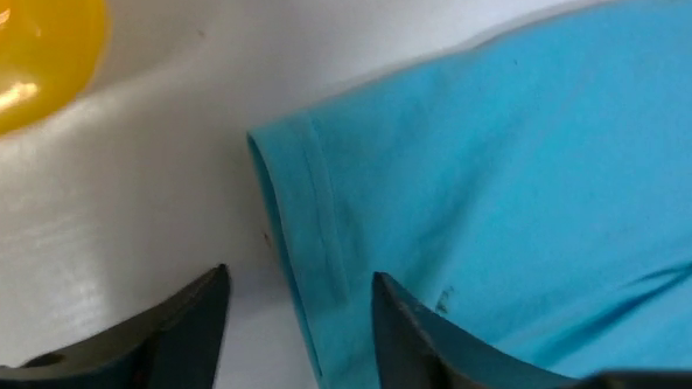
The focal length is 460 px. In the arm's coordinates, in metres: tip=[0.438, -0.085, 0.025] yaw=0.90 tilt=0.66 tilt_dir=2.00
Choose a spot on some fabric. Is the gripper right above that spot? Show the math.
Fabric: pixel (509, 175)
Spot straight below the gripper: (292, 271)
Gap right in the picture ~ 0.084 m
Gap up in the picture ~ 0.029 m
Picture right, in the arm's axes = (cos(yaw), sin(yaw)) = (cos(0.90), sin(0.90)) = (0.622, 0.783)
Picture up, in the arm's axes = (-sin(yaw), cos(yaw)) = (-0.783, 0.622)
Move = gap right * picture right + gap up * picture up = 0.084 * (0.622, 0.783) + 0.029 * (-0.783, 0.622) = (0.030, 0.084) m
New position = tip + move = (0.438, -0.085) + (0.030, 0.084) = (0.468, -0.001) m
Distance to move = sqrt(0.030**2 + 0.084**2) = 0.089 m
Lined up (within 0.02 m)? 0.089 >= 0.02, so no
